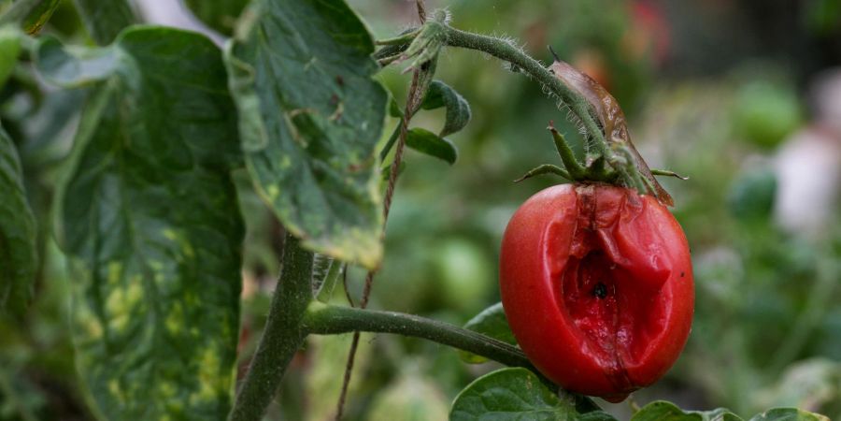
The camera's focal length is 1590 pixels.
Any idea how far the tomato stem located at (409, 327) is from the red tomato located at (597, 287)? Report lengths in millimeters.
57 mm.
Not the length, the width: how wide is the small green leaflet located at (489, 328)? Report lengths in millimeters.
17 mm.
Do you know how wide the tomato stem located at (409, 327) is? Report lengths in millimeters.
6 mm.
